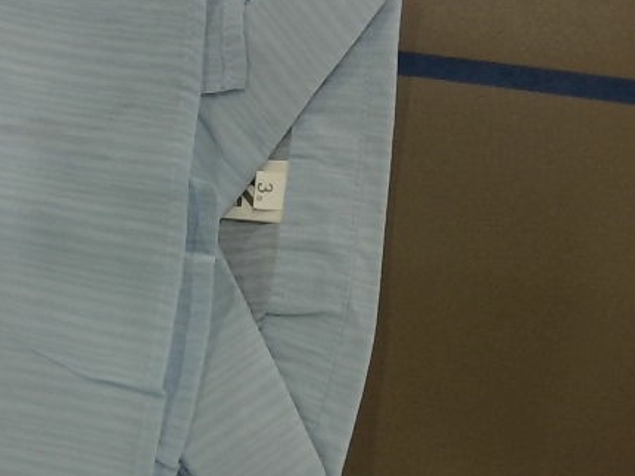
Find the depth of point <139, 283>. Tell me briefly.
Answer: 266 mm from the camera.
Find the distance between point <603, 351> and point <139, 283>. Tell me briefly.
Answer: 180 mm or so.
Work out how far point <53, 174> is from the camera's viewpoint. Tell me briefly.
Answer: 270 mm or so.
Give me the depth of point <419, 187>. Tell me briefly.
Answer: Looks like 270 mm.
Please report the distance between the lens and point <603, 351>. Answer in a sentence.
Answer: It's roughly 265 mm from the lens.
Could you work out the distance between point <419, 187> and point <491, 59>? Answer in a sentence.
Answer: I get 58 mm.
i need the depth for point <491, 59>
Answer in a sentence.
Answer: I'd say 271 mm.
